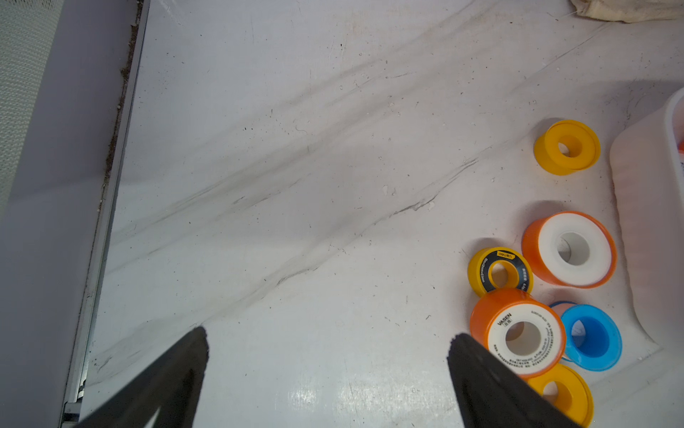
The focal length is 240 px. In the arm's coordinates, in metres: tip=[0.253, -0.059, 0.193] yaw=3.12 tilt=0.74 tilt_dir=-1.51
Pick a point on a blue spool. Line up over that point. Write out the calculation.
Blue spool: at (595, 352)
Going straight down, the gripper lands at: (348, 305)
Error right in the picture: about 0.233 m
Error up in the picture: about -0.039 m
Picture right, in the arm's axes = (cos(yaw), sin(yaw)) = (cos(3.12), sin(3.12)) = (-1.000, 0.022)
Picture up, in the arm's axes = (-sin(yaw), cos(yaw)) = (-0.022, -1.000)
Move = error right * picture right + error up * picture up = 0.233 * (-1.000, 0.022) + (-0.039) * (-0.022, -1.000) = (-0.232, 0.044) m
Goal = tip + move = (0.253, -0.059) + (-0.232, 0.044) = (0.021, -0.015) m
Distance to move = sqrt((-0.232)^2 + 0.044^2) = 0.236 m
Lined up already (within 0.02 m)? 0.236 >= 0.02, so no
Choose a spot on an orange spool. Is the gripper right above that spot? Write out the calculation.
Orange spool: at (516, 326)
Going straight down, the gripper lands at: (348, 305)
Error right in the picture: about 0.165 m
Error up in the picture: about -0.017 m
Picture right, in the arm's axes = (cos(yaw), sin(yaw)) = (cos(3.12), sin(3.12)) = (-1.000, 0.022)
Picture up, in the arm's axes = (-sin(yaw), cos(yaw)) = (-0.022, -1.000)
Move = error right * picture right + error up * picture up = 0.165 * (-1.000, 0.022) + (-0.017) * (-0.022, -1.000) = (-0.165, 0.021) m
Goal = tip + move = (0.253, -0.059) + (-0.165, 0.021) = (0.088, -0.038) m
Distance to move = sqrt((-0.165)^2 + 0.021^2) = 0.166 m
Lined up (within 0.02 m)? 0.166 >= 0.02, so no
